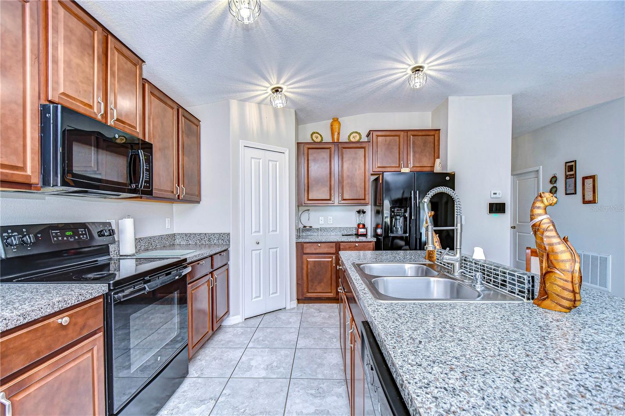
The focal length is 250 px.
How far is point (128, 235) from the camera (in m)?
2.031
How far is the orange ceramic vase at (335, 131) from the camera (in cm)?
364.5
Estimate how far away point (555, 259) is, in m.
0.819
